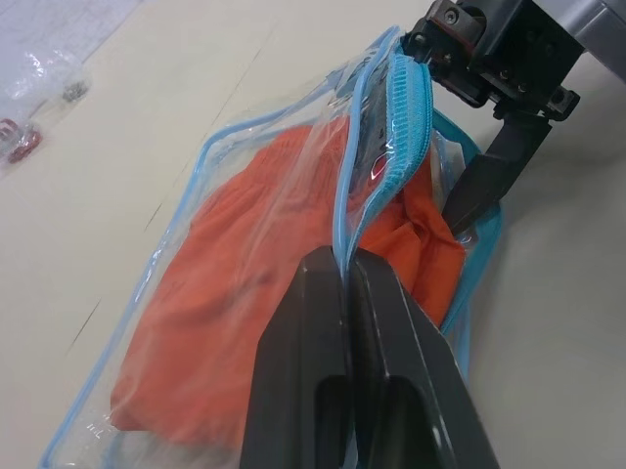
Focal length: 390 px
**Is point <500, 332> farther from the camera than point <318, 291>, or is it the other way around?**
Point <500, 332> is the more distant one.

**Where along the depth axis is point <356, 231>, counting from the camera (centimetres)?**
9.0 cm, roughly.

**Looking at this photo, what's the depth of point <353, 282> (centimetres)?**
I'd estimate 7.7 cm.

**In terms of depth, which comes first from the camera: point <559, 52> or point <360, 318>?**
It looks like point <360, 318> is nearer.

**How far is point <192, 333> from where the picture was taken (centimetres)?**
Roughly 16.8 cm from the viewpoint.

